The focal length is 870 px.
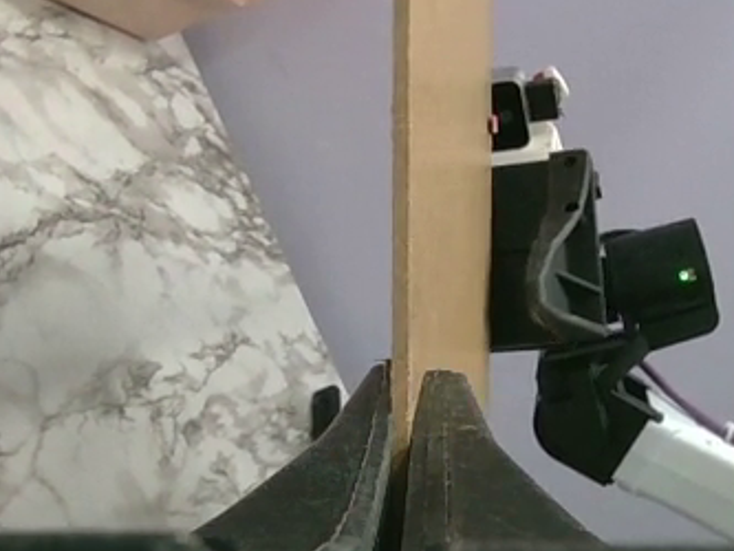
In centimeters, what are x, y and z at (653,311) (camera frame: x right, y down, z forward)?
(17.0, 2.2, 49.8)

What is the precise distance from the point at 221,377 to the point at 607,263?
32.9cm

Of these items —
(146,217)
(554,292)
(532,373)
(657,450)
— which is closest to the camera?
(554,292)

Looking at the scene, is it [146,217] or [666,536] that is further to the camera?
[666,536]

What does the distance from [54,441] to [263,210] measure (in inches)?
18.53

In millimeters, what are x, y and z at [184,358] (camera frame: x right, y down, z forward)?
(-135, 62, 660)

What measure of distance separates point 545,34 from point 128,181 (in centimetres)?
42.0

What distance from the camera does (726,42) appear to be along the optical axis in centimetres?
78.8

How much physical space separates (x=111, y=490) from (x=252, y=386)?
21.5cm

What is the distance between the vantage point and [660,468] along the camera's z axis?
51.5 cm

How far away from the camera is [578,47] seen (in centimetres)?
83.0

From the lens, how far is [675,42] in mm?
802

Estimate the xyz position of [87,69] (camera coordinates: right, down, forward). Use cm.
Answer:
(-22.3, -16.6, 71.9)

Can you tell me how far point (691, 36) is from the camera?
79.7 cm

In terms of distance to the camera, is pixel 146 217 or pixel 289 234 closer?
pixel 146 217

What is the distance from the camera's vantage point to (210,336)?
27.81 inches

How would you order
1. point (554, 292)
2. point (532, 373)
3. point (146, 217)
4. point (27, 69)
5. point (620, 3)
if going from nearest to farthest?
point (554, 292)
point (27, 69)
point (146, 217)
point (620, 3)
point (532, 373)

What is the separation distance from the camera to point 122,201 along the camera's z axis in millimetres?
678

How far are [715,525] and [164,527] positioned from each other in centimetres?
34.6

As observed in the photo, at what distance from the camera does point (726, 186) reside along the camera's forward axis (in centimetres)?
80.3

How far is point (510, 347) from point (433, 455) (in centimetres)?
34.5

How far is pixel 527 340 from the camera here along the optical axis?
0.433m

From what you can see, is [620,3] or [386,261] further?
[386,261]
